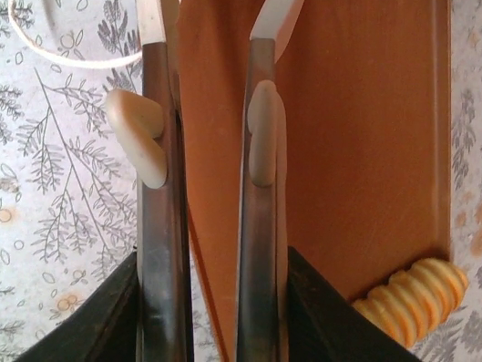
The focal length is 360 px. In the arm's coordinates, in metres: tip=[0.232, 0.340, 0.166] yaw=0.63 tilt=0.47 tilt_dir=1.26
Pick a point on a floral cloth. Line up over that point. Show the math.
Floral cloth: pixel (23, 179)
Spot straight below the gripper: (211, 265)
Gap right in the picture ~ -0.060 m
Gap up in the picture ~ -0.012 m, ignoring height (the point only appears above the landing spot because of the viewpoint)
Picture right, in the arm's axes = (cos(yaw), sin(yaw)) = (cos(0.63), sin(0.63)) = (0.808, 0.589)
Picture up, in the arm's axes = (-sin(yaw), cos(yaw)) = (-0.589, 0.808)
Move = gap right * picture right + gap up * picture up = -0.060 * (0.808, 0.589) + (-0.012) * (-0.589, 0.808) = (-0.041, -0.045) m
Goal = tip + move = (0.232, 0.340) + (-0.041, -0.045) = (0.191, 0.295) m
Distance to move = sqrt((-0.041)**2 + (-0.045)**2) = 0.061 m
Already lined up (within 0.02 m)? 0.061 >= 0.02, so no
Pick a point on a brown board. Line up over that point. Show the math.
Brown board: pixel (363, 67)
Spot straight below the gripper: (211, 265)
Gap right in the picture ~ 0.200 m
Gap up in the picture ~ 0.054 m
Picture right, in the arm's axes = (cos(yaw), sin(yaw)) = (cos(0.63), sin(0.63)) = (0.808, 0.589)
Picture up, in the arm's axes = (-sin(yaw), cos(yaw)) = (-0.589, 0.808)
Move = gap right * picture right + gap up * picture up = 0.200 * (0.808, 0.589) + 0.054 * (-0.589, 0.808) = (0.130, 0.161) m
Goal = tip + move = (0.232, 0.340) + (0.130, 0.161) = (0.362, 0.501) m
Distance to move = sqrt(0.130**2 + 0.161**2) = 0.207 m
Already lined up (within 0.02 m)? 0.207 >= 0.02, so no
